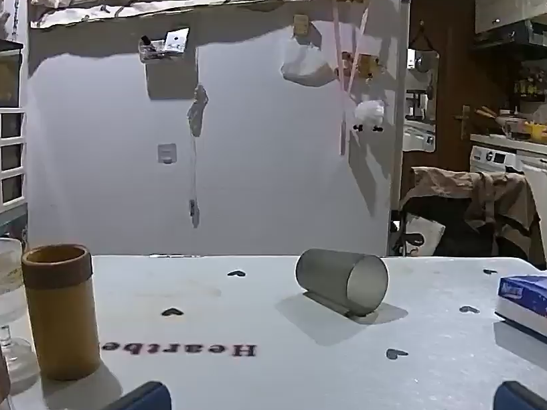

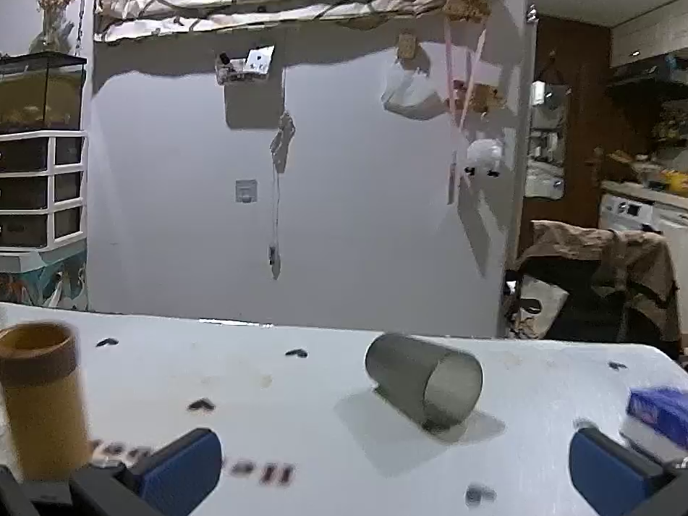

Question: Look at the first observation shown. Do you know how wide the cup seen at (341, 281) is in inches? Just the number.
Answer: 2.9

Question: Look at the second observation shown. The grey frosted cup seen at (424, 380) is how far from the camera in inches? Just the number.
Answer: 18.8

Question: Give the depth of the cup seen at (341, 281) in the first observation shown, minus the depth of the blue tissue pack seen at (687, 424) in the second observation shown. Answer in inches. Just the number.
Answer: 7.9

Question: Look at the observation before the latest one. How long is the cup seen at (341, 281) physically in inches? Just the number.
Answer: 5.0

